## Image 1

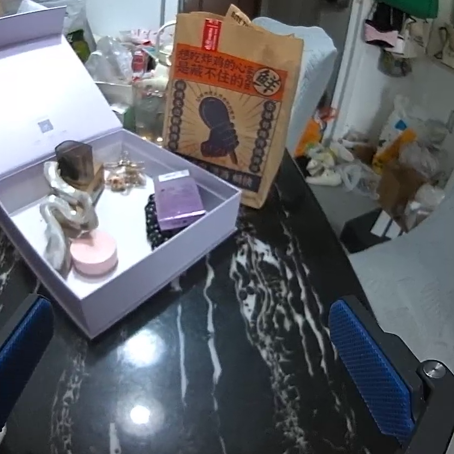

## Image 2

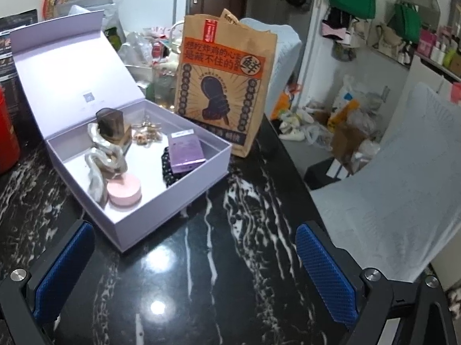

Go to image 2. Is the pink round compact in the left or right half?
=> left
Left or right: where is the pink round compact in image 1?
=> left
